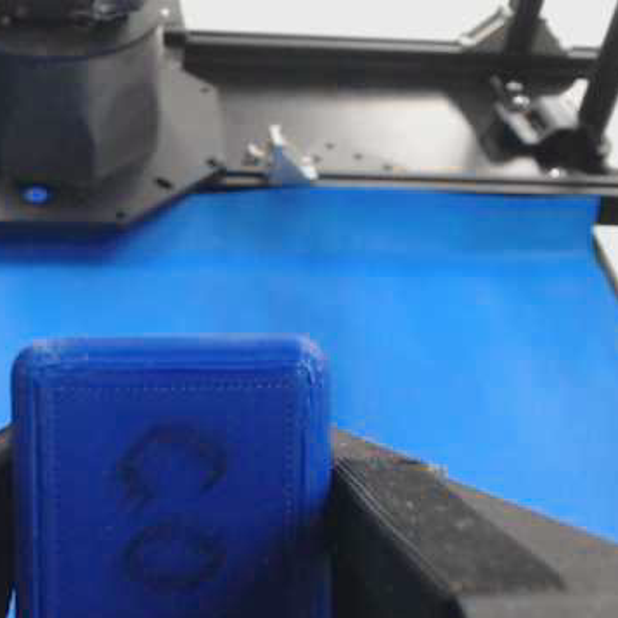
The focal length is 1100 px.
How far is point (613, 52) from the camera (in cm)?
67.5
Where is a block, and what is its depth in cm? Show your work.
Location: (172, 499)
Opposite edges: (14, 505), (325, 498)
Size in the image = √((325 − 14)² + (505 − 498)²) = 311 px
True size ≈ 3.8 cm
Distance = focal length × true size ÷ size in the image = 1100 × 3.8 ÷ 311 = 13.4 cm
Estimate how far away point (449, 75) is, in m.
0.75
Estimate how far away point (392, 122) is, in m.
0.71
